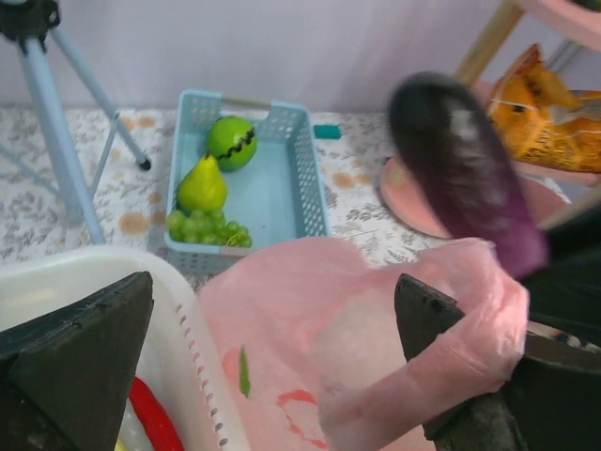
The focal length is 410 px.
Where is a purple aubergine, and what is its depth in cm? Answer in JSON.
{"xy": [449, 146], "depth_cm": 17.6}
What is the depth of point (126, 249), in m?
0.382
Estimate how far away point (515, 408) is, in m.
0.072
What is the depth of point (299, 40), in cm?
66.9
